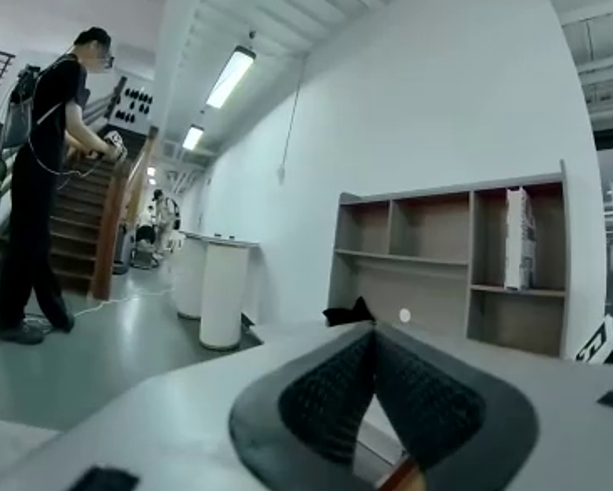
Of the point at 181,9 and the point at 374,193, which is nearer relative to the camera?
the point at 374,193

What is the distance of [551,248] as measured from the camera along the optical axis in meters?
0.492

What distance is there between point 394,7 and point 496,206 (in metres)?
1.459

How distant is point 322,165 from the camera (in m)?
1.547

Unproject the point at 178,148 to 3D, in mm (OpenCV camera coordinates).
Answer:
(-2732, -1885, 4936)

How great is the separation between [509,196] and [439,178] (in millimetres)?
378

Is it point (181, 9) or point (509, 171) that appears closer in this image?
point (509, 171)

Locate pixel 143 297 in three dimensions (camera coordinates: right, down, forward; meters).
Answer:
(-1.821, 0.617, 2.753)

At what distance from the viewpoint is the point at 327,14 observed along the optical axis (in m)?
1.522

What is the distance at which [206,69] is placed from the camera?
254.5 centimetres

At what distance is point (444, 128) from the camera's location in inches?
31.98

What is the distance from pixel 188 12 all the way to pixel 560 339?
2933mm

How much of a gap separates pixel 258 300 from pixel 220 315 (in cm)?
41.2

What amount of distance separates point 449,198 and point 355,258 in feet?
1.819

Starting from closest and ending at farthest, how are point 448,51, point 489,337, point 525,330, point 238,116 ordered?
point 525,330
point 489,337
point 448,51
point 238,116

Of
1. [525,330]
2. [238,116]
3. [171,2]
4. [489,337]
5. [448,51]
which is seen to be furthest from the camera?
[238,116]

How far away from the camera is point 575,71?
1.216 feet

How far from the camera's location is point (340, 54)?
5.037ft

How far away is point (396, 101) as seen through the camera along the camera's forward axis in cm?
104.3

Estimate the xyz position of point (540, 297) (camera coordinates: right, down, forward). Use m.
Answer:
(0.624, 0.179, 0.518)

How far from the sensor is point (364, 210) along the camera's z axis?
114.3 cm

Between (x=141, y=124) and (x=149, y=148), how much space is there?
13.424ft

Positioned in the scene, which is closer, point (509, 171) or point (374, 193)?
point (509, 171)
